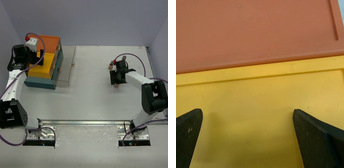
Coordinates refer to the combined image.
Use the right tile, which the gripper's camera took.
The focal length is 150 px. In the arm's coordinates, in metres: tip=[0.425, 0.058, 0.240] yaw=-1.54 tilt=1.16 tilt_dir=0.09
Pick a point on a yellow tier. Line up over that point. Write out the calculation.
Yellow tier: pixel (252, 93)
Where the gripper would land: (249, 114)
Offset right in the picture ≈ 0.003 m
Offset up in the picture ≈ 0.022 m
Picture right, in the arm's axes = (cos(yaw), sin(yaw)) = (cos(-1.54), sin(-1.54)) = (0.031, -1.000)
Picture up, in the arm's axes = (-sin(yaw), cos(yaw)) = (1.000, 0.031)
Move = offset right × picture right + offset up × picture up = 0.003 × (0.031, -1.000) + 0.022 × (1.000, 0.031) = (0.022, -0.002) m
Goal = tip + move = (0.425, 0.058) + (0.022, -0.002) = (0.447, 0.056) m
Length of the move = √(0.022² + (-0.002)²) = 0.022 m
Lined up before the move (within 0.02 m)? 0.022 ≥ 0.02, so no
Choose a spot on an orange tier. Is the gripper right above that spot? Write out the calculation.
Orange tier: pixel (244, 34)
Where the gripper would land: (249, 114)
Offset right in the picture ≈ -0.005 m
Offset up in the picture ≈ 0.094 m
Picture right, in the arm's axes = (cos(yaw), sin(yaw)) = (cos(-1.54), sin(-1.54)) = (0.031, -1.000)
Picture up, in the arm's axes = (-sin(yaw), cos(yaw)) = (1.000, 0.031)
Move = offset right × picture right + offset up × picture up = -0.005 × (0.031, -1.000) + 0.094 × (1.000, 0.031) = (0.094, 0.008) m
Goal = tip + move = (0.425, 0.058) + (0.094, 0.008) = (0.519, 0.066) m
Length of the move = √(0.094² + 0.008²) = 0.094 m
Lined up (within 0.02 m)? 0.094 ≥ 0.02, so no
